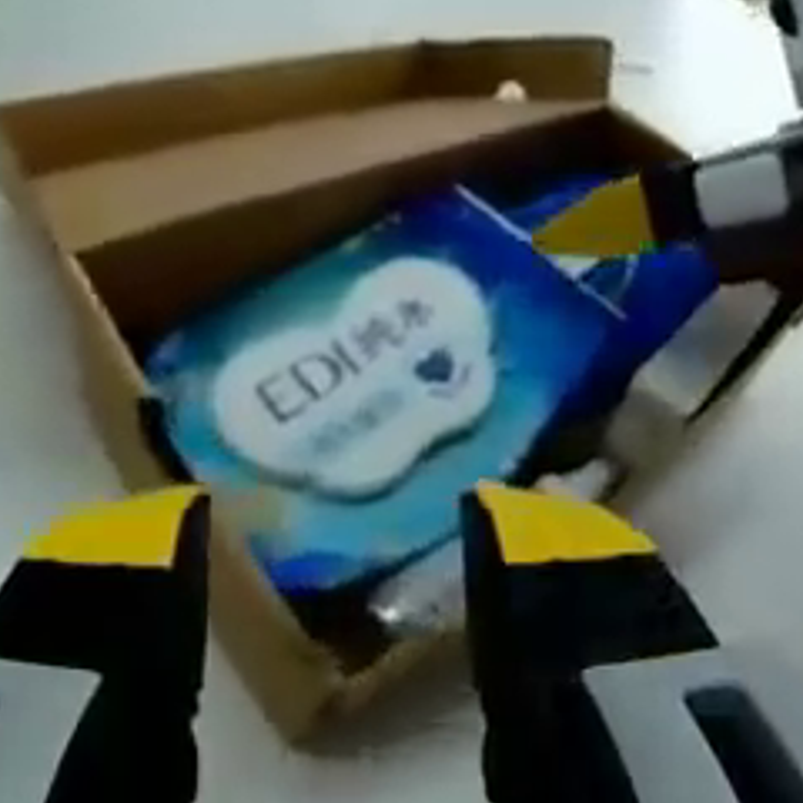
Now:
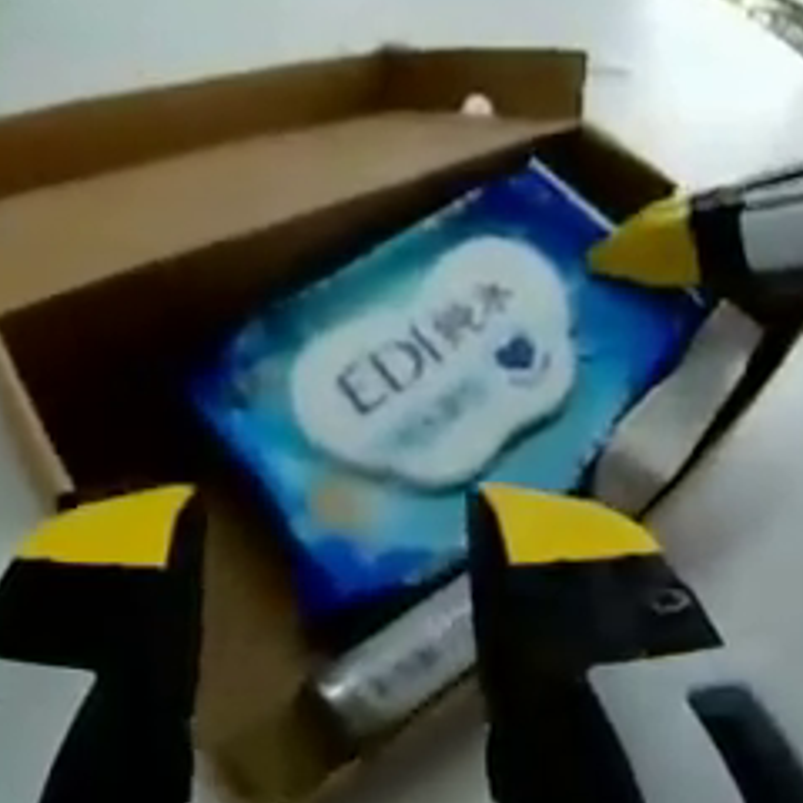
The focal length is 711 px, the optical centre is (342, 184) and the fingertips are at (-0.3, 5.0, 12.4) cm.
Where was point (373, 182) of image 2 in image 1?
[416, 147]
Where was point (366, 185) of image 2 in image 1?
[410, 149]
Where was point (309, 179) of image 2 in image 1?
[351, 151]
